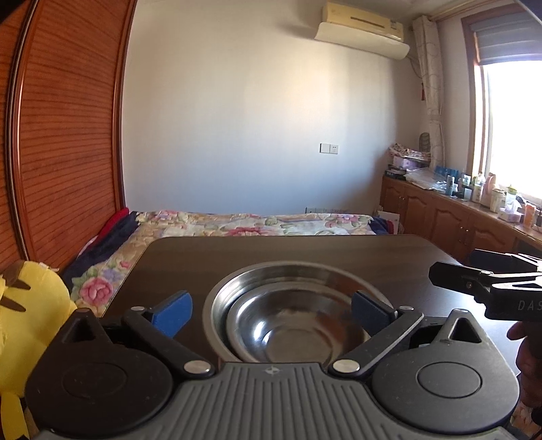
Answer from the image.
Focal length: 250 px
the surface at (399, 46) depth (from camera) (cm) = 156
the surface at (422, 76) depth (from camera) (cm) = 166
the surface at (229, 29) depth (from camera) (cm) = 162
